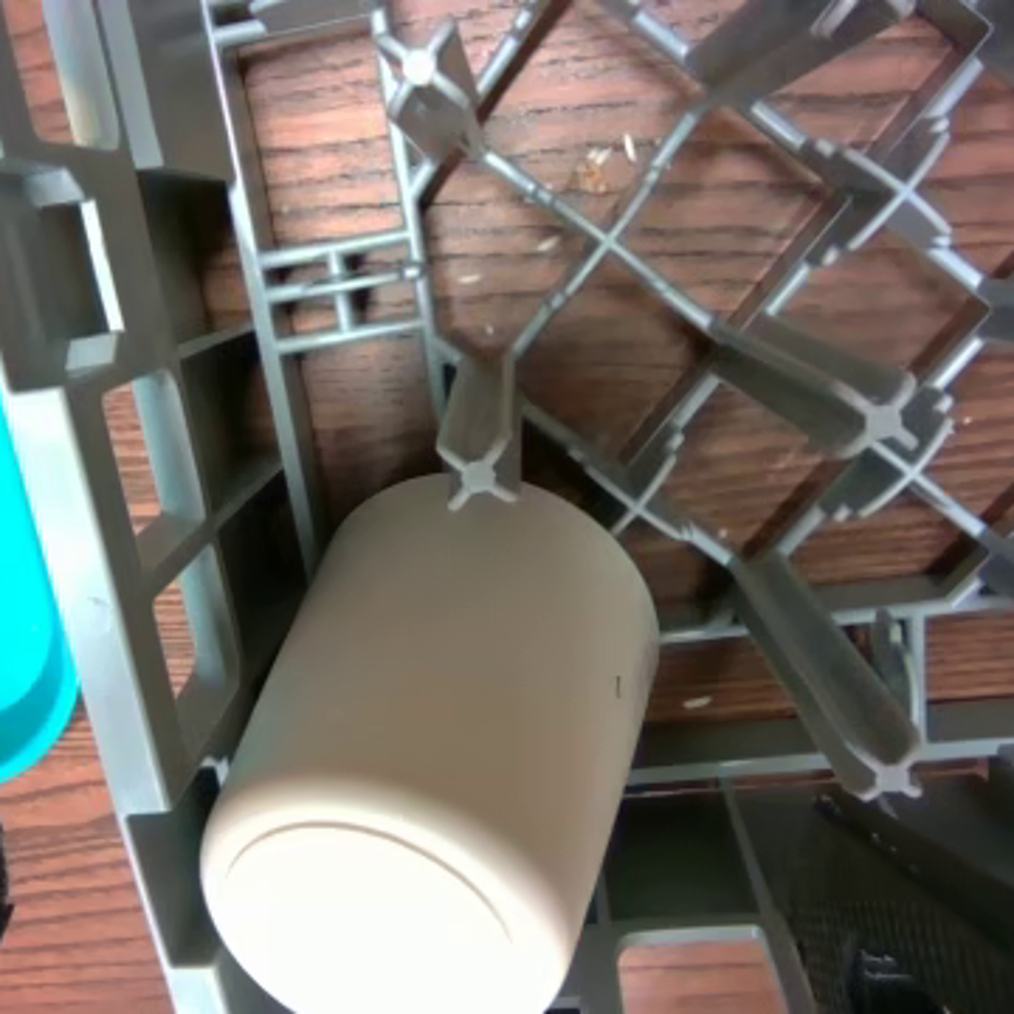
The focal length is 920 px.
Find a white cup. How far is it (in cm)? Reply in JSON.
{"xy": [412, 818], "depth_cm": 12.3}
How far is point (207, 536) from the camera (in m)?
0.163
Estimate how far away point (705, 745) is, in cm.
23.0
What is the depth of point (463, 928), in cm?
12.6
